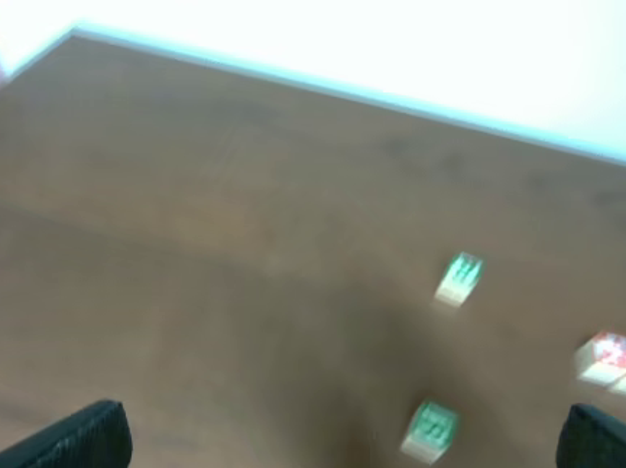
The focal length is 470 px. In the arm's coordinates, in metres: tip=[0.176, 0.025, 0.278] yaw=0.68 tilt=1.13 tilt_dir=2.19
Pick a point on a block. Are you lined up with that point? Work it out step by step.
Block: at (434, 421)
Where the gripper would land if lowered vertically: below the image
Gap right in the image ~ 0.110 m
Gap up in the image ~ 0.099 m
Image right, in the arm's axes = (cos(yaw), sin(yaw)) = (cos(0.68), sin(0.68)) = (0.778, 0.629)
Image up, in the arm's axes = (-sin(yaw), cos(yaw)) = (-0.629, 0.778)
Move = gap right * image right + gap up * image up = 0.110 * (0.778, 0.629) + 0.099 * (-0.629, 0.778) = (0.023, 0.146) m
Target = tip + move = (0.176, 0.025) + (0.023, 0.146) = (0.199, 0.171) m
Length of the move = sqrt(0.023**2 + 0.146**2) = 0.148 m
Lined up (within 0.02 m)? 0.148 >= 0.02, so no
